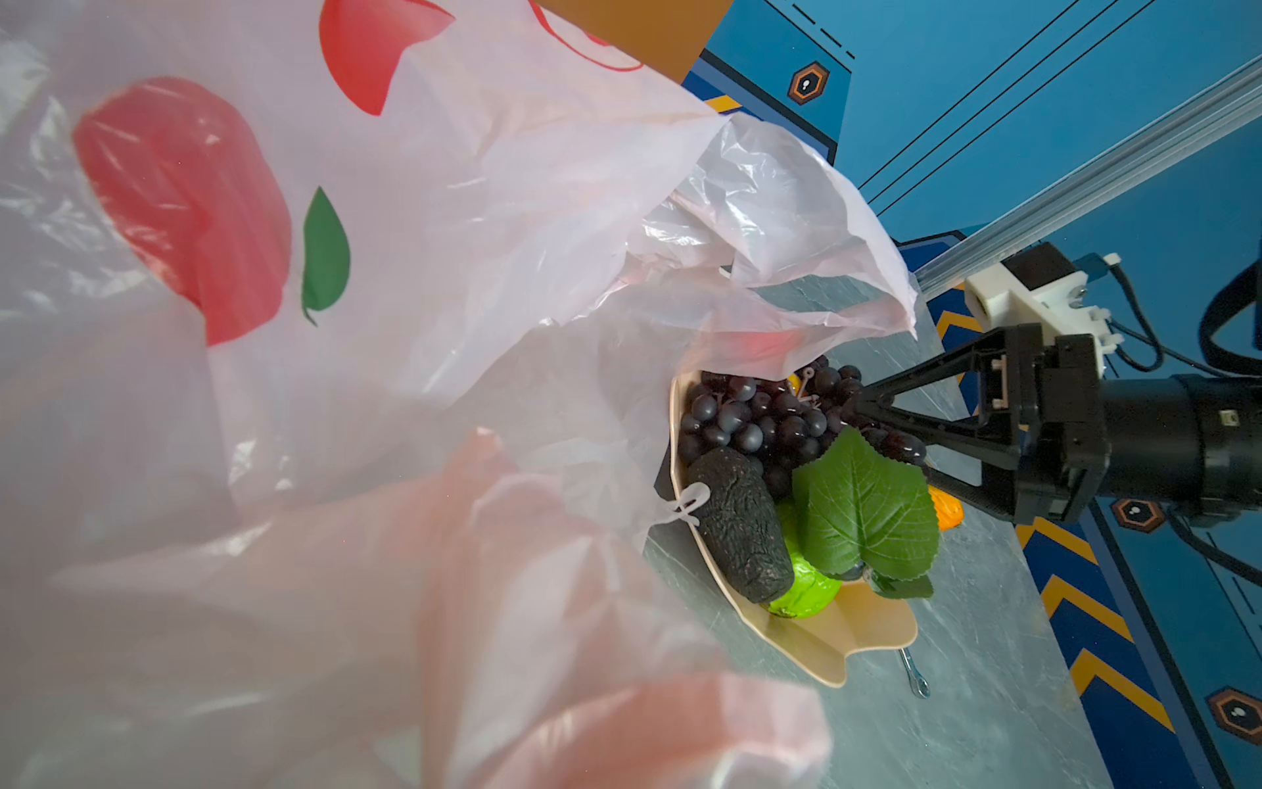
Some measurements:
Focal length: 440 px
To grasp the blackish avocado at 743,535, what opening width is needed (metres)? about 0.045 m
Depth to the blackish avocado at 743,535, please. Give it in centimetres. about 25.9 cm
